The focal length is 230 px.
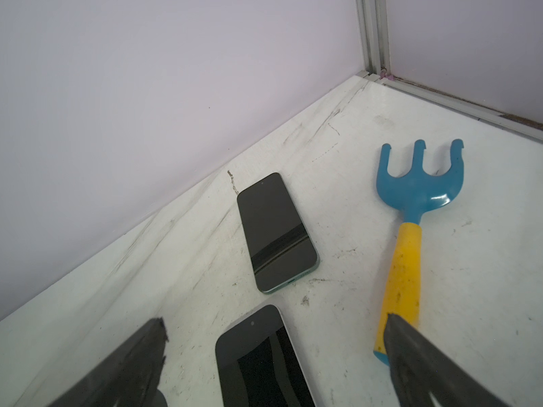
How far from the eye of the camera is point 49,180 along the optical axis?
35.5 centimetres

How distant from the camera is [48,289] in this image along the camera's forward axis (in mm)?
415

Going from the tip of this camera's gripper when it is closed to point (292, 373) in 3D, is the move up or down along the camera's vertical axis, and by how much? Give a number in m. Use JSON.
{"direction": "down", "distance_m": 0.075}

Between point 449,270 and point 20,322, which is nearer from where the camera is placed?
point 449,270

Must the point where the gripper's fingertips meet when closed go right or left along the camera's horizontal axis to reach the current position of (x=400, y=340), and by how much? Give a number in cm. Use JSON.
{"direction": "right", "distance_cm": 4.6}

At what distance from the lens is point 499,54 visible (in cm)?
26.5

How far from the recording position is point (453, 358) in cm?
15.5

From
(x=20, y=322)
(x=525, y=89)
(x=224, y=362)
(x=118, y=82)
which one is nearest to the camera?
(x=224, y=362)

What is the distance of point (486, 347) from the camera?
0.152m

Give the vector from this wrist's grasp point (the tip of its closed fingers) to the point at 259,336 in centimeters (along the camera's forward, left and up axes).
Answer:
(11.1, 1.1, -6.2)

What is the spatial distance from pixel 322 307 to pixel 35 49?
426 millimetres

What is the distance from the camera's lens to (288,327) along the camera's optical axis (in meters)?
0.212

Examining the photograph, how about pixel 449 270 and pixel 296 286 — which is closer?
pixel 449 270

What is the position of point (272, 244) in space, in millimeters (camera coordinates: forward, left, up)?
(262, -1, -43)

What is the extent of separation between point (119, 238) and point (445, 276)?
0.477 m

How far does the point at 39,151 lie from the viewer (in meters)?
0.330

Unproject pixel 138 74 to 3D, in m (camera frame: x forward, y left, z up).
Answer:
(0.321, 0.190, 0.171)

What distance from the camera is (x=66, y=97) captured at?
12.07 inches

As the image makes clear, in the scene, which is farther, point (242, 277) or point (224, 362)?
point (242, 277)

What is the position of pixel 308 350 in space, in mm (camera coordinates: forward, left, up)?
(195, -31, -115)

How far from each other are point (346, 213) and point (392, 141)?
11.0 cm

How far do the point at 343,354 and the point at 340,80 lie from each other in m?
0.427

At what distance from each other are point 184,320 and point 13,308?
0.458 meters

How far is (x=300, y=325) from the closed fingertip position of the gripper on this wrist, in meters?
0.127

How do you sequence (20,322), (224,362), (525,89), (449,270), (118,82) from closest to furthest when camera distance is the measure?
1. (449,270)
2. (224,362)
3. (525,89)
4. (118,82)
5. (20,322)

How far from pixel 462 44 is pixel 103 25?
18.09 inches

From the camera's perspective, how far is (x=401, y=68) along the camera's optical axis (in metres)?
0.400
